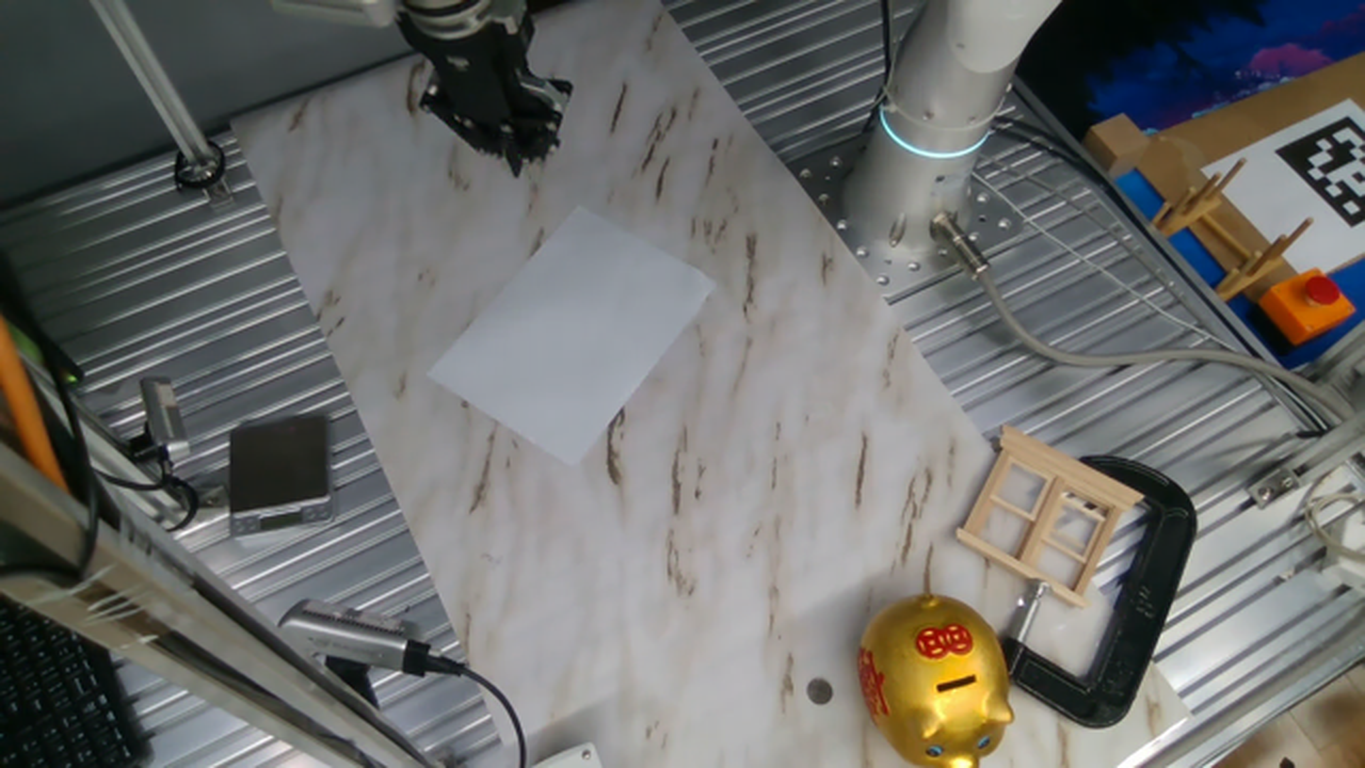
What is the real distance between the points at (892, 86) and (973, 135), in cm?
10.2
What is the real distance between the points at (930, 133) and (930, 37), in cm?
11.5
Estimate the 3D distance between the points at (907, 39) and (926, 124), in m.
0.090
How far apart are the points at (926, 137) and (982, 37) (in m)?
0.149
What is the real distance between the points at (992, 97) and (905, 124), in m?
0.095
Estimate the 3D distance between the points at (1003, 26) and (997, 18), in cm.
1.7
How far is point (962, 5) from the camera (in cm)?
88.7
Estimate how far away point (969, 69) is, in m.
0.964
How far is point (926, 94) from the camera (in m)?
1.011
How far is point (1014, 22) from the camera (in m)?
0.911
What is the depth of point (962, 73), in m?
0.970
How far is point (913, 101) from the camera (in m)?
1.029
